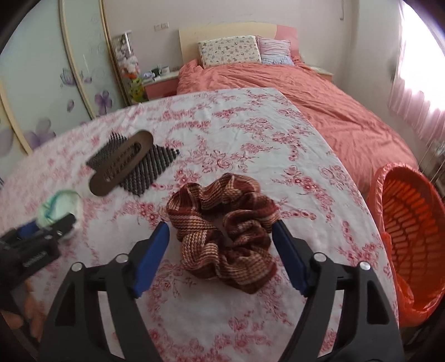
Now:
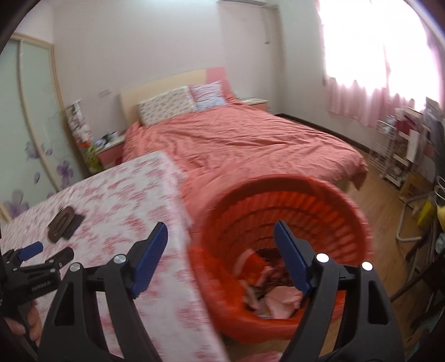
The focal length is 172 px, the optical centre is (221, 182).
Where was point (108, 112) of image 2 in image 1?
[162, 46]
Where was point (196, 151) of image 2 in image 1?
hidden
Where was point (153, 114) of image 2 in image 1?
[214, 55]
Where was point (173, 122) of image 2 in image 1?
[237, 67]
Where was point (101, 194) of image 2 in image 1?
[203, 121]
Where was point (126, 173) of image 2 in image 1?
[239, 102]
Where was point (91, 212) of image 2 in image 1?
[191, 147]
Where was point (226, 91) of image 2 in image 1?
[295, 52]
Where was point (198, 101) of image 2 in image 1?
[265, 54]
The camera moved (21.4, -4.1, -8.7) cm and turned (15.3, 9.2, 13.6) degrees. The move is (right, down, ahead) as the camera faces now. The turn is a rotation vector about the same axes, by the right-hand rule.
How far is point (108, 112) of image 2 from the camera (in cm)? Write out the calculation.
Same point in image 1: (162, 46)
Lens distortion: too large to triangulate
Depth by eye ≈ 178.1 cm
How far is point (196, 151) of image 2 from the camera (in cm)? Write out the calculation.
Same point in image 1: hidden, so can't triangulate
Depth by eye ≈ 108.5 cm
